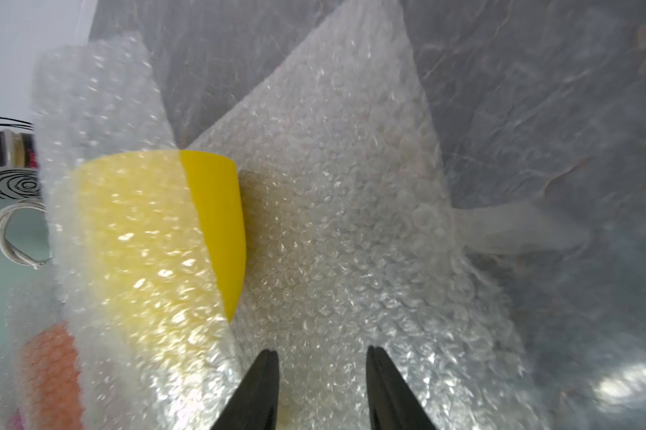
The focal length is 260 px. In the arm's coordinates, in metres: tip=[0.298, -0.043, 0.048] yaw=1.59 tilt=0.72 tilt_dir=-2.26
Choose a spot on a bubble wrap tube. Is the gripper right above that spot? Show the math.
Bubble wrap tube: at (360, 274)
Spot straight below the gripper: (371, 320)
Offset right in the image ≈ -0.007 m
Offset up in the image ≈ 0.020 m
Image right, in the arm's axes = (cos(yaw), sin(yaw)) = (cos(1.59), sin(1.59)) = (-0.019, 1.000)
Image up, in the arm's axes = (-sin(yaw), cos(yaw)) = (-1.000, -0.019)
Move = offset right * image right + offset up * image up = -0.007 * (-0.019, 1.000) + 0.020 * (-1.000, -0.019) = (-0.020, -0.007) m
Target = tip + move = (0.298, -0.043) + (-0.020, -0.007) = (0.278, -0.050) m
Distance to move = sqrt((-0.020)^2 + (-0.007)^2) = 0.021 m
Lined up (within 0.02 m)? 0.021 >= 0.02, so no
